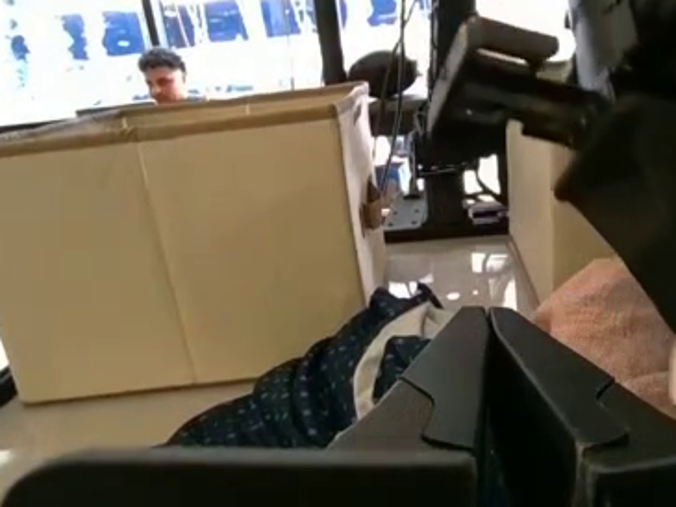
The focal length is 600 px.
Tell me the distance from the viewpoint to the surface at x=356, y=280. In inches, please. Digits only. 18.2
I'm wondering how far the surface at x=162, y=147 is from the surface at x=213, y=354. In inches, please. Digits only. 6.7
How far are the surface at x=352, y=265 and the surface at x=184, y=269 from each other in inches? Digits only. 5.1
